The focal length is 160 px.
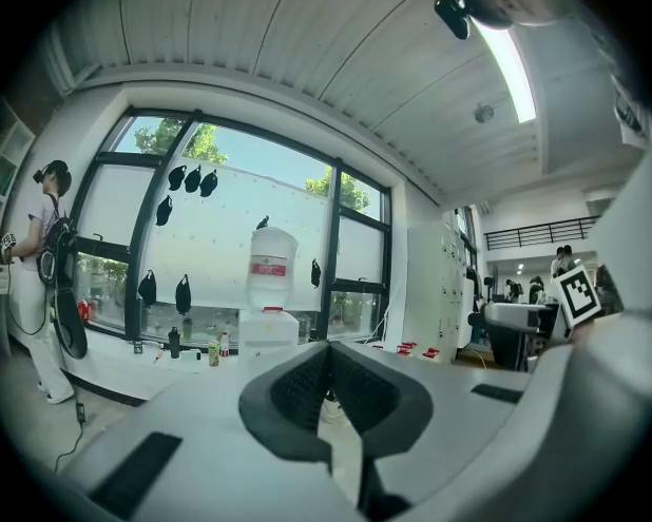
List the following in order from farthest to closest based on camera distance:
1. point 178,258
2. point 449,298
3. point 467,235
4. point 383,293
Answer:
point 467,235
point 383,293
point 449,298
point 178,258

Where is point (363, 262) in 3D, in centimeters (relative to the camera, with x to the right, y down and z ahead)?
(46.1, 1.4, 192.8)

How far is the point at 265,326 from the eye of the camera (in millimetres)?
742

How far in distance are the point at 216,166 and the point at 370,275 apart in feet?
6.975

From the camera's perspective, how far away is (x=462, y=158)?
1661 millimetres

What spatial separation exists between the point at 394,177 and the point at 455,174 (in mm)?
1183

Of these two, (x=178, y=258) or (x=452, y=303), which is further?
(x=452, y=303)

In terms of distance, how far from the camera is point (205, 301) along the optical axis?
1.149 m

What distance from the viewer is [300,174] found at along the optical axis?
1717 mm

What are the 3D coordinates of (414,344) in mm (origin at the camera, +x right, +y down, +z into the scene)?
(957, 912, 1492)

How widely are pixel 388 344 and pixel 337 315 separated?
817 millimetres

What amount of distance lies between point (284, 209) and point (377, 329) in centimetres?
186.1

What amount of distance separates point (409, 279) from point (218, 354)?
2054 mm

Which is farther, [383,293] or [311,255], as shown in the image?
[383,293]

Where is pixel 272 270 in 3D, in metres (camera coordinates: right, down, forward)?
(-0.284, 0.051, 0.824)

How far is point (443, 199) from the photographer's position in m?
2.631

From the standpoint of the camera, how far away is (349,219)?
1.894 m

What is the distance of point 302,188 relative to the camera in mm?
1700

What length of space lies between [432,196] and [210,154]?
130.65 inches

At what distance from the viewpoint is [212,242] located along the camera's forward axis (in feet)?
4.019

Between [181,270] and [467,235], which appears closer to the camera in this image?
[181,270]

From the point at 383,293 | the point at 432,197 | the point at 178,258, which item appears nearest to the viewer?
the point at 178,258

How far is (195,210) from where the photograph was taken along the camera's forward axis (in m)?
1.165
